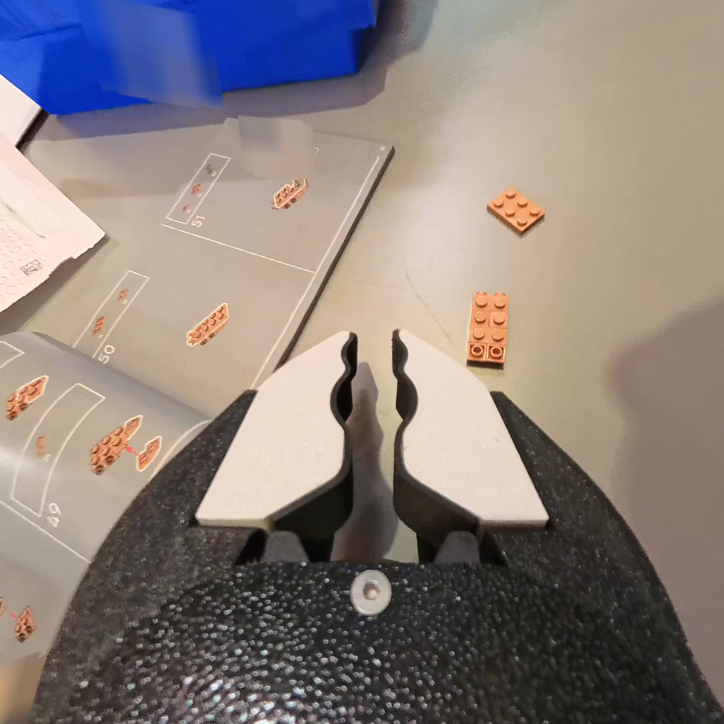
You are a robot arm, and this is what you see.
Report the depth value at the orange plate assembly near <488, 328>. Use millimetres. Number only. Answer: 149
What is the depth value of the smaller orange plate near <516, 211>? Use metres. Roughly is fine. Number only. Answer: 0.17
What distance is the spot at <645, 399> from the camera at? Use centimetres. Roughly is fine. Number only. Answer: 13
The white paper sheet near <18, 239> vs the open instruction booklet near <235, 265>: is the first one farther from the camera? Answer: Yep
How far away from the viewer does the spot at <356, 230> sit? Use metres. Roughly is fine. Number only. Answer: 0.19
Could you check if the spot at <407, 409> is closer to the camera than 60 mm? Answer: Nope
